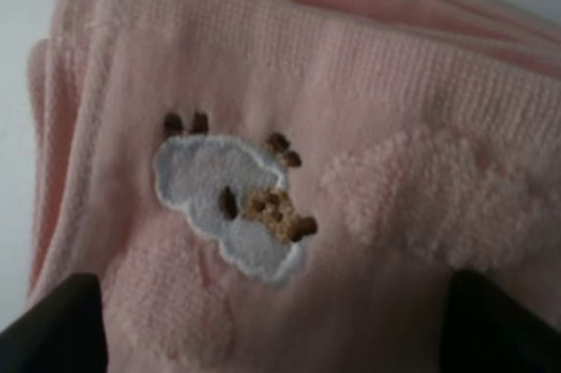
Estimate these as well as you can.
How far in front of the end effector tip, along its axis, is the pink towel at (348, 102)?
1.7 centimetres
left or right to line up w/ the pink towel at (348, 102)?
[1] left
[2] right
[2]
